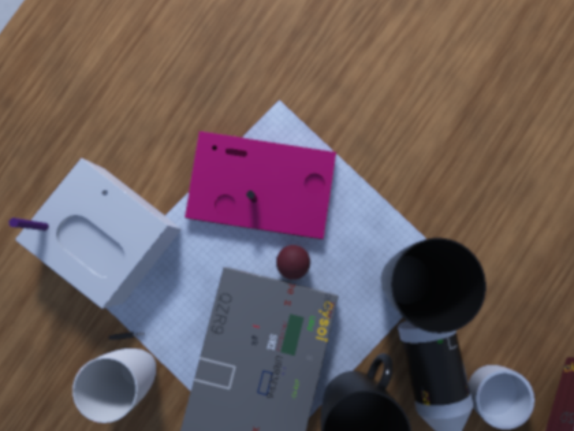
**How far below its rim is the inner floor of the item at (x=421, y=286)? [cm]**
11.9 centimeters

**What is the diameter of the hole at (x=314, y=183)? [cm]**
2.6 centimeters

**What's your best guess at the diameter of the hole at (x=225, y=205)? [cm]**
2.6 centimeters

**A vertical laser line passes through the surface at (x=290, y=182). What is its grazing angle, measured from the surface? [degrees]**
90 degrees

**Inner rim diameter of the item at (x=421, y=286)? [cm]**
8.7 centimeters

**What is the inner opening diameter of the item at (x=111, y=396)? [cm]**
6.3 centimeters

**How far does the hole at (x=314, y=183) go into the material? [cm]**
0.5 centimeters

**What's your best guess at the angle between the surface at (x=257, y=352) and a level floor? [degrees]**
0 degrees

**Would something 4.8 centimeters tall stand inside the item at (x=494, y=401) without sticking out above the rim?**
No

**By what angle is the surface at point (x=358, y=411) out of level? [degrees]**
0 degrees

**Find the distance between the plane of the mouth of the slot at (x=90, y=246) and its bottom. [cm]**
0.6 centimeters

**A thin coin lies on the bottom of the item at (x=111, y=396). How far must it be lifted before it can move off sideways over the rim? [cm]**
8.3 centimeters

